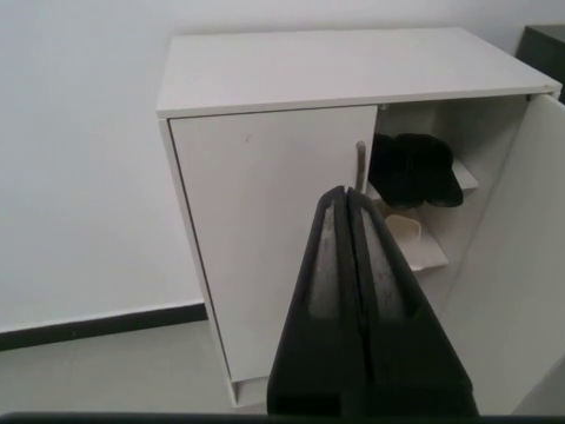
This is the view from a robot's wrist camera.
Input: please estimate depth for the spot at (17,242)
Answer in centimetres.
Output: 89.7 centimetres
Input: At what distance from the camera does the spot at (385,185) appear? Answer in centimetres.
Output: 67.7 centimetres
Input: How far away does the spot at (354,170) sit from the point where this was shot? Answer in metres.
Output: 0.537 metres
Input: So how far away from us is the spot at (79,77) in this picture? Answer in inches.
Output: 27.3 inches
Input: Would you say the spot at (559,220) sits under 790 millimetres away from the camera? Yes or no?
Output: yes
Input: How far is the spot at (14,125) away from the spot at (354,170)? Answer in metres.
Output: 0.615 metres
